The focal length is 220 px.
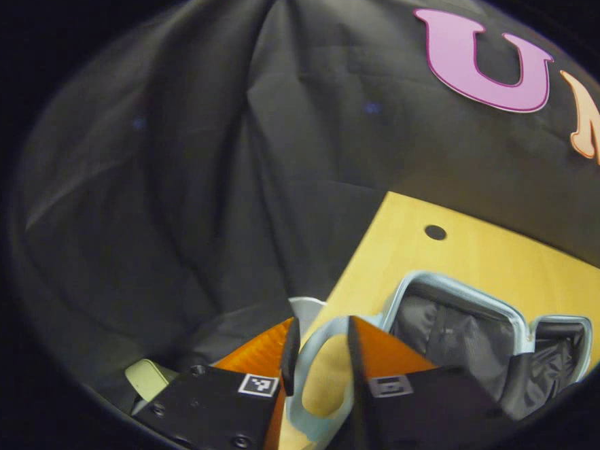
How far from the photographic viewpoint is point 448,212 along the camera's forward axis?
457mm

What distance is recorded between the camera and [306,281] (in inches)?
35.11

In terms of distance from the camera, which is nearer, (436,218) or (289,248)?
(436,218)

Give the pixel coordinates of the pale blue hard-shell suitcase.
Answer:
[470,325]

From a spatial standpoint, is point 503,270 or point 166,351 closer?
point 503,270

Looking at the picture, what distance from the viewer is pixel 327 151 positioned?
51.9 cm

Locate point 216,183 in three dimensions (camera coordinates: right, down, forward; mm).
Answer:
(-208, -117, 502)

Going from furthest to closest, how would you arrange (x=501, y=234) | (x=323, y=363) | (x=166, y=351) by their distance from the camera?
(x=166, y=351) > (x=501, y=234) > (x=323, y=363)

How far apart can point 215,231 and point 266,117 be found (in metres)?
0.361

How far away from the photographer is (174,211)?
0.464m

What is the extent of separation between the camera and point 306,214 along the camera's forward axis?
666mm

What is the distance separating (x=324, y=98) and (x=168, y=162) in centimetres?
38.4

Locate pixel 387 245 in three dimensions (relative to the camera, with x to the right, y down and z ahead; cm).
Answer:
(16.4, 4.4, 38.2)

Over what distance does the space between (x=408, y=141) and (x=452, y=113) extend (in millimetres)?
133

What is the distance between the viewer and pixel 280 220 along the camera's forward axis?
2.216ft

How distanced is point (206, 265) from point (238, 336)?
0.374 meters

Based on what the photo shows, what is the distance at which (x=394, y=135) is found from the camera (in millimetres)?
417

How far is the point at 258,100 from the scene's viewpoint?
450 millimetres
